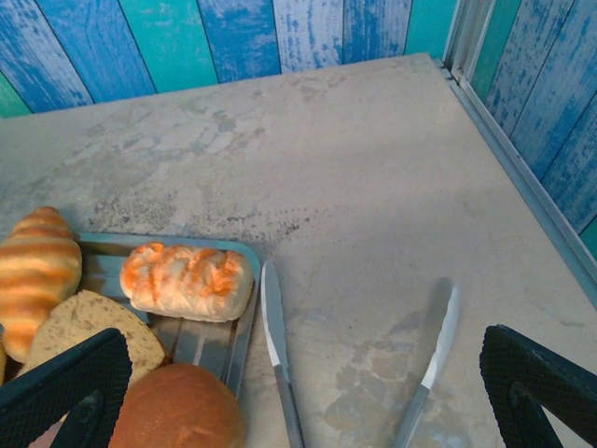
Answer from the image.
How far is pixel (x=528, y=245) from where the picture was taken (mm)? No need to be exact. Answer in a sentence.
I'd say 344 mm.
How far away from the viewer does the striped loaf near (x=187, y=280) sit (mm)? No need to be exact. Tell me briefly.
Close to 292 mm.
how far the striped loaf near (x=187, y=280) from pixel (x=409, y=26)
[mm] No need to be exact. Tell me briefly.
Roughly 472 mm.
